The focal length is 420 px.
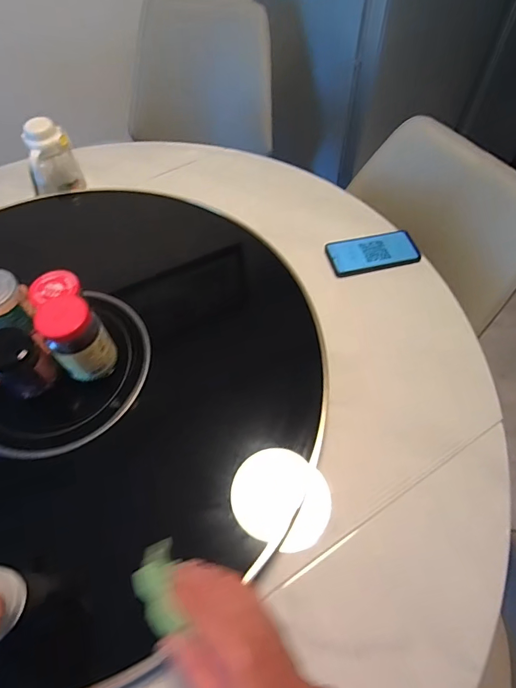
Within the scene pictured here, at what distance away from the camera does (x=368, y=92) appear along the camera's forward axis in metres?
1.161

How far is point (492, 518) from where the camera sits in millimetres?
570

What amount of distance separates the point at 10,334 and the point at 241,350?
64.07 inches

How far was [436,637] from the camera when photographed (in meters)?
0.506

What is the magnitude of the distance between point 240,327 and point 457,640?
1.756 meters

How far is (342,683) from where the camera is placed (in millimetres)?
463

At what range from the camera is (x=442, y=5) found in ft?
3.974

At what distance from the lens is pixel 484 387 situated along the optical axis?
0.660 metres

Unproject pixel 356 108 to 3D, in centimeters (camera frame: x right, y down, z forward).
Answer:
(28.6, -68.4, 121.5)

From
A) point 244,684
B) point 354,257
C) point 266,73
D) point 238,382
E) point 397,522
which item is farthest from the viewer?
point 238,382

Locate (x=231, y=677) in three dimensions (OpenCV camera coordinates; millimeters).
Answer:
(-21, 264, 331)

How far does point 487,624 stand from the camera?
0.511 m

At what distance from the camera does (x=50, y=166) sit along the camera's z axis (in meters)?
0.902

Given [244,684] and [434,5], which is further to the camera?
[434,5]

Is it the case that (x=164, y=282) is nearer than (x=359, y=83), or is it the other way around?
(x=359, y=83)

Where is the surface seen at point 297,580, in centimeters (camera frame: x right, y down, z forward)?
(5.0, 29.6, 52.3)

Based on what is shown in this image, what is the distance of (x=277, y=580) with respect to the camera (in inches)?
20.66

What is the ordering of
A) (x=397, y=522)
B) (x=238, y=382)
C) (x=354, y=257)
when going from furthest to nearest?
1. (x=238, y=382)
2. (x=354, y=257)
3. (x=397, y=522)

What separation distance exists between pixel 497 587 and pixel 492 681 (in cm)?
34.4

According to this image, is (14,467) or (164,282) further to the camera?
(164,282)

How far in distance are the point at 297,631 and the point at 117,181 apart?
92.9cm

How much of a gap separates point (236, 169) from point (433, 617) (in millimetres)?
938

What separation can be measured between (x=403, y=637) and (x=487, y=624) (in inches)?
4.13
